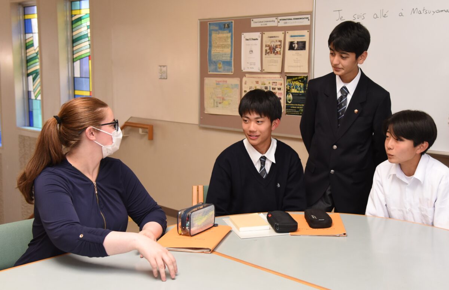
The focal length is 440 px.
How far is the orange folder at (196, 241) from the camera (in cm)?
156.0
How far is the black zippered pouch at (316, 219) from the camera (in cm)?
171.8
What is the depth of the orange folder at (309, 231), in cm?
169.1
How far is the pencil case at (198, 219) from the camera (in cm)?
161.4
